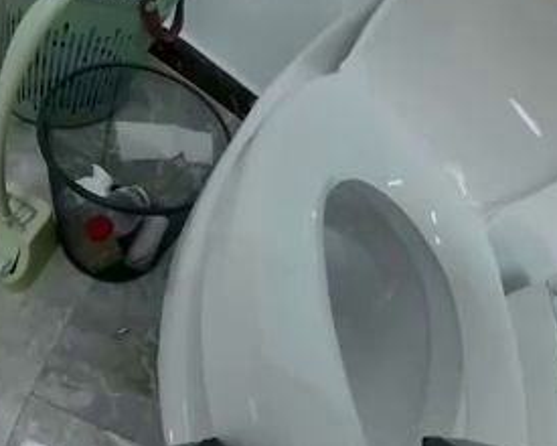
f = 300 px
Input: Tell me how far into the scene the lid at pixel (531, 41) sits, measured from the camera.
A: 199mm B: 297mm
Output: B
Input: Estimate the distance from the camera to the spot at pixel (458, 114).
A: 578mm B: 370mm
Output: B
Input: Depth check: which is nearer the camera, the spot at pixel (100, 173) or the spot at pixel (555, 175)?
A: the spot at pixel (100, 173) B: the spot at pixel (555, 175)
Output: B
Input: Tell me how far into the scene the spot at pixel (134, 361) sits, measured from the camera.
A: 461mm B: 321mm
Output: A
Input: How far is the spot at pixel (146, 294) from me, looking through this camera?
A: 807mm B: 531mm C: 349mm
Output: B
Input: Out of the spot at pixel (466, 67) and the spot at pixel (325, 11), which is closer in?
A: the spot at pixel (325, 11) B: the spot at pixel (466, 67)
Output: B
